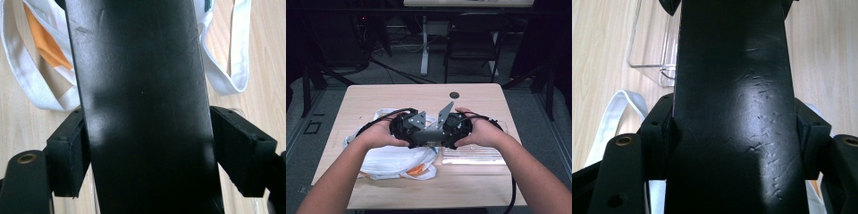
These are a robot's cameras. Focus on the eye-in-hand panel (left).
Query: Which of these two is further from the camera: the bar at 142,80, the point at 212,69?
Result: The point at 212,69
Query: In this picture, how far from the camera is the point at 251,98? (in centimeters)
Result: About 29.7 centimeters
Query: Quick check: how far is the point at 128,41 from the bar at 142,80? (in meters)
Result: About 0.015 meters
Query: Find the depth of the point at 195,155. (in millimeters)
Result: About 73 millimeters
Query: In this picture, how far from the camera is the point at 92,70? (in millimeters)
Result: About 69 millimeters
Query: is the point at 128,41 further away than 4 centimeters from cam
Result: Yes
